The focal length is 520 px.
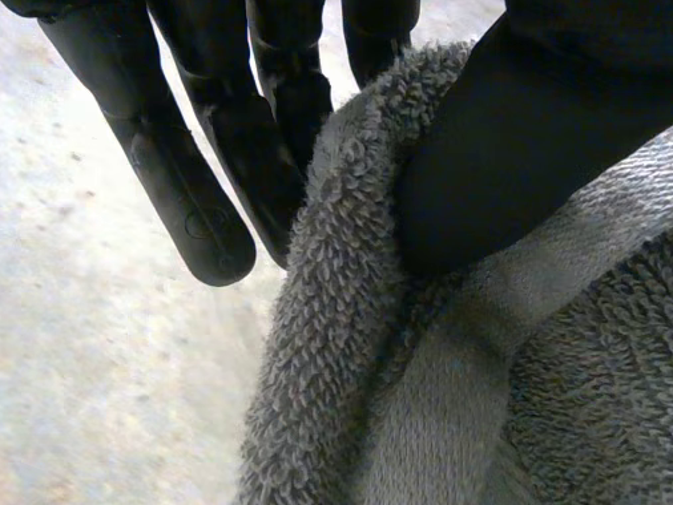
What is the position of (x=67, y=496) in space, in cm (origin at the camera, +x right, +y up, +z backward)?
(-32.2, -29.2, -62.4)

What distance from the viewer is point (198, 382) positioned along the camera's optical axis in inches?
28.29

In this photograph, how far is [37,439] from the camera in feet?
2.09

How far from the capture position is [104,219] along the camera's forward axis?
29.95 inches

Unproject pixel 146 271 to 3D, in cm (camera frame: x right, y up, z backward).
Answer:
(-26.8, -2.8, -75.2)

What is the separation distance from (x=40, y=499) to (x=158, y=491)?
0.13m

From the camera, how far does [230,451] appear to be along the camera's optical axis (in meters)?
0.70

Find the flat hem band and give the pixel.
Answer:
(468, 351)

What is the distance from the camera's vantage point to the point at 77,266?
0.73 metres

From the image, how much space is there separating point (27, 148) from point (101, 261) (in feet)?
0.65

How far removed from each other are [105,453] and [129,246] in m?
0.28

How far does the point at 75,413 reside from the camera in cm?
65.9

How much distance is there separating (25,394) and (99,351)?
9.4cm

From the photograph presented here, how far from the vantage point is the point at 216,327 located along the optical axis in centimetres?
75.4

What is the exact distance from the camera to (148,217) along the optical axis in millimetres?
783
